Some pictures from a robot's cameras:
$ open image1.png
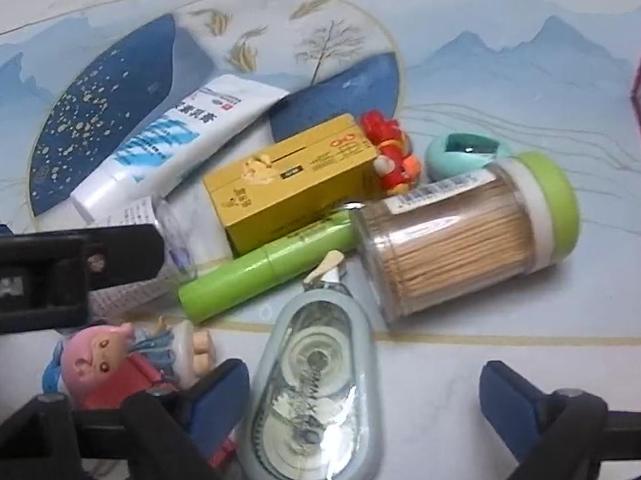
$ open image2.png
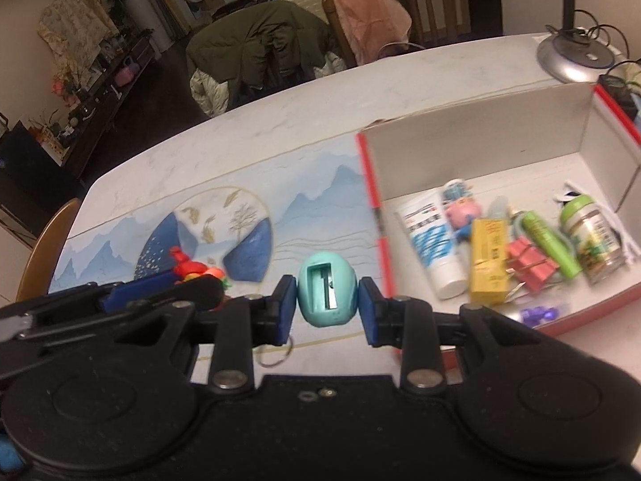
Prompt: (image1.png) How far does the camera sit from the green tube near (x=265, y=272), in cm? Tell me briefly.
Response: Close to 20.1 centimetres.

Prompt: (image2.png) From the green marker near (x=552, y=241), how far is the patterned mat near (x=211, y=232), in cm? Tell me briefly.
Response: ~42.6 centimetres

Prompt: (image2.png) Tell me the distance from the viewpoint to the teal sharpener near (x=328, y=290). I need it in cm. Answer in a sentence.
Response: I'd estimate 14.2 centimetres.

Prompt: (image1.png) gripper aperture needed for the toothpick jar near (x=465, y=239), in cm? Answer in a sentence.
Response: It's about 4.3 centimetres across.

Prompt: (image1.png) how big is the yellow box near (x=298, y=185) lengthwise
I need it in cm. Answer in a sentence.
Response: It measures roughly 7.2 centimetres.

